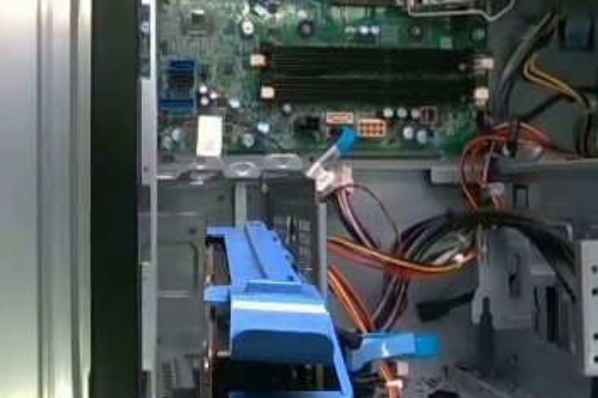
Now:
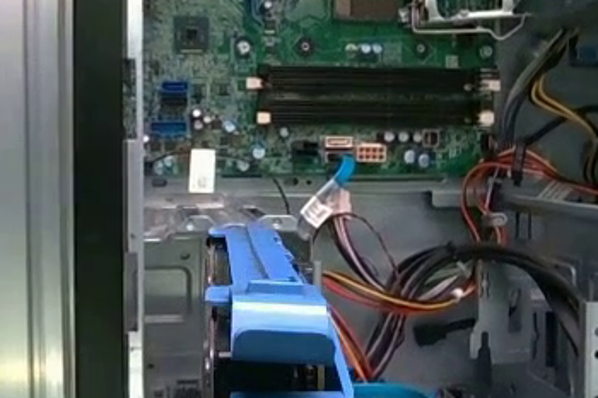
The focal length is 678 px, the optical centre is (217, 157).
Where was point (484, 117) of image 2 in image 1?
[479, 92]
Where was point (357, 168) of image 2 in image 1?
[358, 141]
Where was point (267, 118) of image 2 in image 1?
[271, 93]
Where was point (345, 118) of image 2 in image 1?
[346, 96]
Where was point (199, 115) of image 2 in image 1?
[205, 91]
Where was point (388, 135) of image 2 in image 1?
[387, 111]
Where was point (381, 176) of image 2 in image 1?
[381, 153]
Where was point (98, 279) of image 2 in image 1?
[114, 210]
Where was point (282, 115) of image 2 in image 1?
[285, 92]
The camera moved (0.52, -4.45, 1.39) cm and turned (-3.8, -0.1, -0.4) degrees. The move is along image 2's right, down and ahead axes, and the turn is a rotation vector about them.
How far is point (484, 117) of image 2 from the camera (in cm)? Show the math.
In image 1: (479, 92)
Lens distortion: small
Corrected for the turn = (479, 92) rotated by (3.8, 0.1, 0.4) degrees = (483, 48)
Disparity in y = 48 - 117 = -69 px
Pixels from centre = 48 - 157 = -109 px
Depth = (focal length * move down - pixels from centre * move ahead) / disparity = (678 * (-4.45) - (-109) * 1.39) / (-69) = (-3017.1 - (-151.51)) / (-69) = -2865.59 / (-69) = 41.5 cm
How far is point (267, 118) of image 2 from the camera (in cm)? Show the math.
In image 1: (271, 93)
Lens distortion: small
Corrected for the turn = (271, 93) rotated by (3.8, 0.1, 0.4) degrees = (273, 48)
Disparity in y = 48 - 118 = -70 px
Pixels from centre = 48 - 157 = -109 px
Depth = (focal length * move down - pixels from centre * move ahead) / disparity = (678 * (-4.45) - (-109) * 1.39) / (-70) = (-3017.1 - (-151.51)) / (-70) = -2865.59 / (-70) = 40.9 cm
